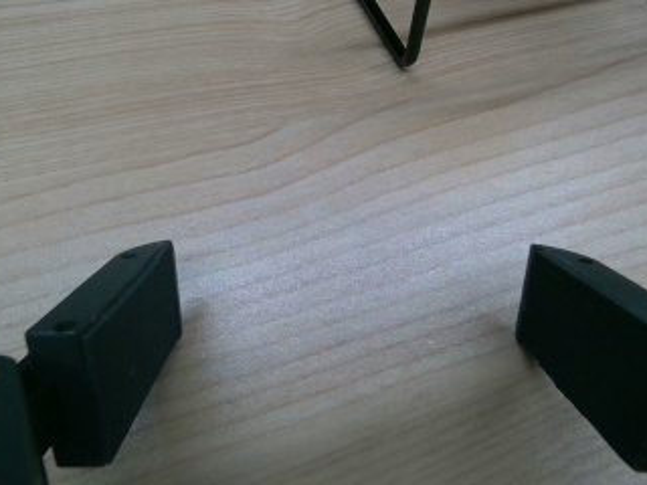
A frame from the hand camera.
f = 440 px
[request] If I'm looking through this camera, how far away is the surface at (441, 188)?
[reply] 4.8 inches
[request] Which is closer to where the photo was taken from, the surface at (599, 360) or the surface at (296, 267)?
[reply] The surface at (599, 360)
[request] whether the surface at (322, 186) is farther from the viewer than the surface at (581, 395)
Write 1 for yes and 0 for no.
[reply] 1
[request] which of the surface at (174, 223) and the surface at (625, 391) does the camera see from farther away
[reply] The surface at (174, 223)
